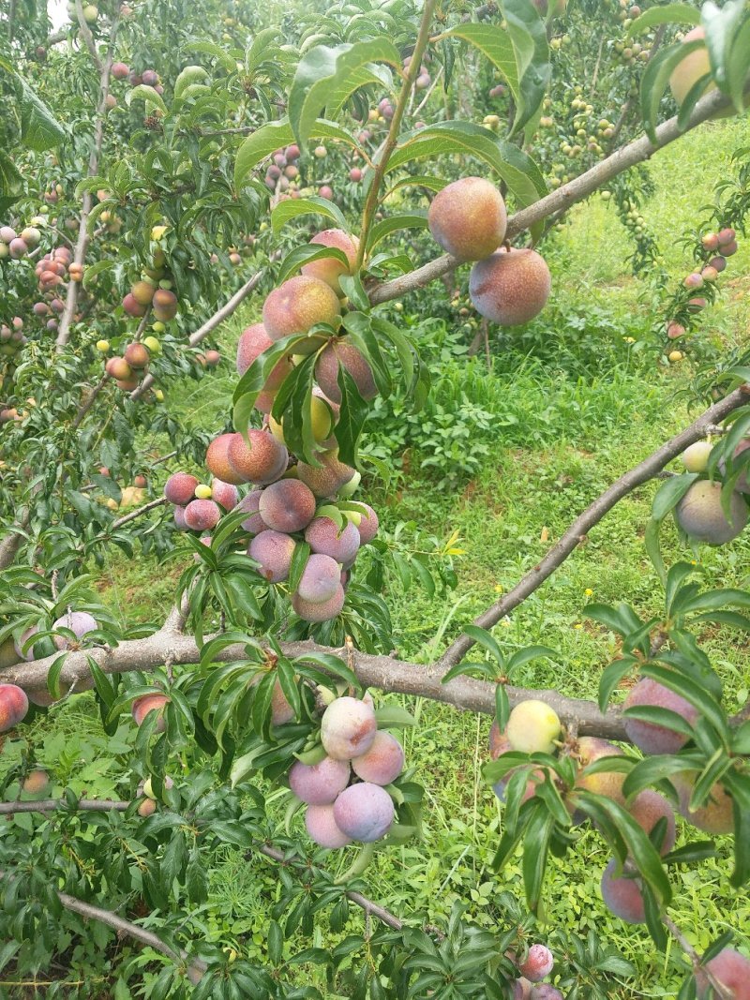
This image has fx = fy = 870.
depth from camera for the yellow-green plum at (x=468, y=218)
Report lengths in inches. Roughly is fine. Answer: 20 in
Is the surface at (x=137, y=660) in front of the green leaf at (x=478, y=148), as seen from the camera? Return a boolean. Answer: false
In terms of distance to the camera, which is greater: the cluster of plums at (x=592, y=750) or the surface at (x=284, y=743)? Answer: the surface at (x=284, y=743)
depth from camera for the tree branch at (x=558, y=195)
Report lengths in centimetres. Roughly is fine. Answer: 47 cm
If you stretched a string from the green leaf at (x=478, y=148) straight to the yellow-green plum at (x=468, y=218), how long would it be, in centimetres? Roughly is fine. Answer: 4 cm
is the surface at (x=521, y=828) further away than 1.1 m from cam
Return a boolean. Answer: false
